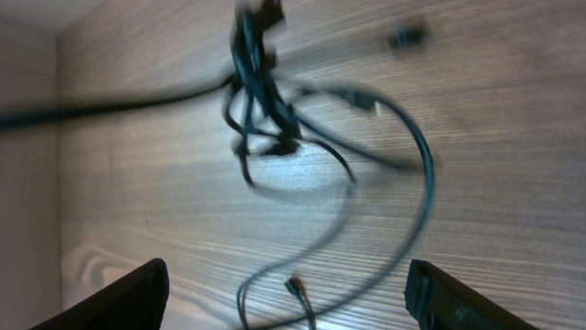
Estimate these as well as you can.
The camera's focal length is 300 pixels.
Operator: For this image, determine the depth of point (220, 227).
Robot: Its depth is about 492 millimetres.
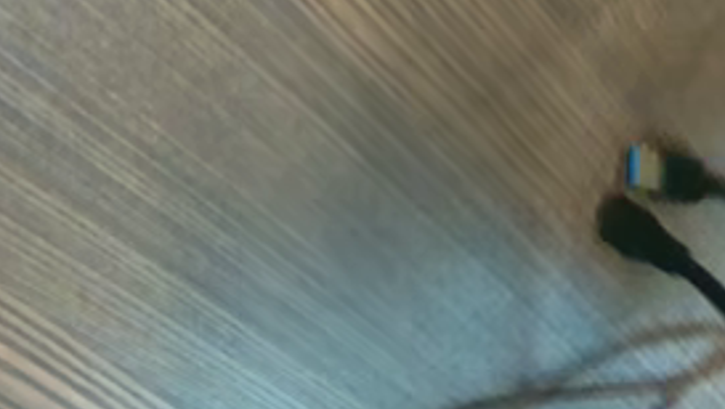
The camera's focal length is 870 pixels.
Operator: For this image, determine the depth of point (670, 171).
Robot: Its depth is about 274 millimetres.
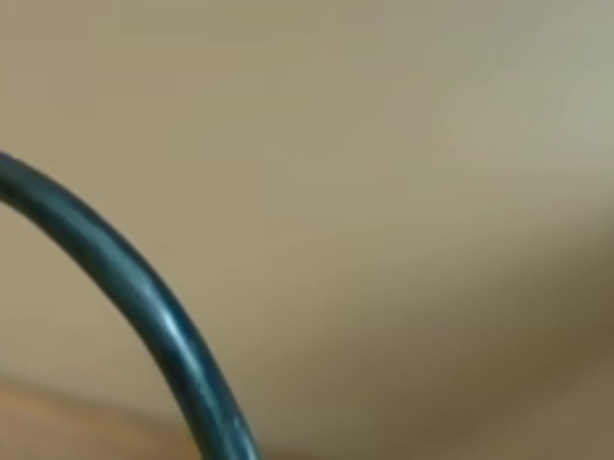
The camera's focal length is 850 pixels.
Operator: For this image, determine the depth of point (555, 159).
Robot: Its depth is about 705 millimetres.
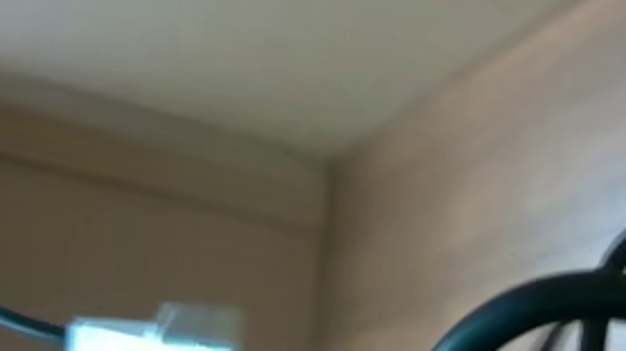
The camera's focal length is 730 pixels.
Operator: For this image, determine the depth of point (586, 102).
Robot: Its depth is about 642 millimetres.
